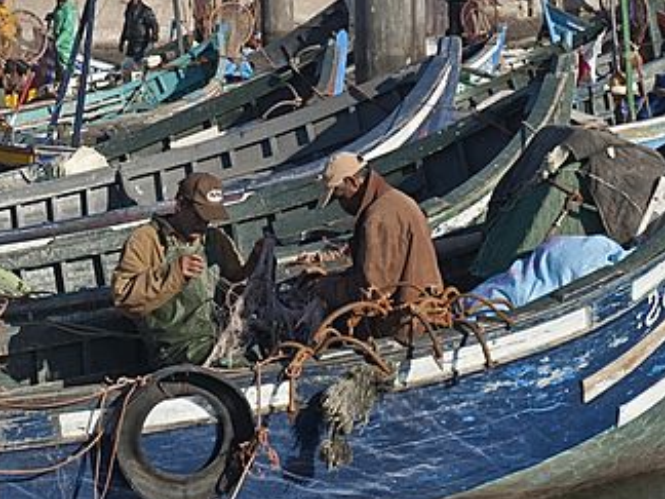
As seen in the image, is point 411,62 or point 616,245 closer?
point 616,245

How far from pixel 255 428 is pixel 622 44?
10177 mm

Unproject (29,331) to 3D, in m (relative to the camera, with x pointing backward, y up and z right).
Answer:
(-12.51, -0.48, -1.75)

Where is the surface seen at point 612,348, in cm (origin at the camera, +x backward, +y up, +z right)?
(-1167, -52, 149)

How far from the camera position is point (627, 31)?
19935 mm

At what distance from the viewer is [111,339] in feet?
41.4

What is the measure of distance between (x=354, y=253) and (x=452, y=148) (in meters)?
4.14

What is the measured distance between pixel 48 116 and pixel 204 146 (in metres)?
7.81

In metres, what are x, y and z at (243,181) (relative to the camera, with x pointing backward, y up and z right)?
(-15.58, 0.49, -0.64)

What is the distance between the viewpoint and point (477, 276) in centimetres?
1295

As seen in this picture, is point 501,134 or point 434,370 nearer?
point 434,370

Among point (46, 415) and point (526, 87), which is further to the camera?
point (526, 87)

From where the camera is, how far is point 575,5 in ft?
112

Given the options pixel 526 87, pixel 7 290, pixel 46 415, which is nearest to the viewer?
pixel 46 415

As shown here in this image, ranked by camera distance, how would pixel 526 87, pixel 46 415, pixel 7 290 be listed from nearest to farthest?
1. pixel 46 415
2. pixel 7 290
3. pixel 526 87

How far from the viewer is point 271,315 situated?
11.8m

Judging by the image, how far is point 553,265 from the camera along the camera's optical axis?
39.7 ft

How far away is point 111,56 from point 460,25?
9.27 m

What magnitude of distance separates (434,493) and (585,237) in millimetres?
1778

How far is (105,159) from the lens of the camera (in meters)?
17.8

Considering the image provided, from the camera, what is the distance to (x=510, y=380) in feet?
37.6

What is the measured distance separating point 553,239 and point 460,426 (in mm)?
1431

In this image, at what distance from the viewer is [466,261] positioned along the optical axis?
13642 millimetres
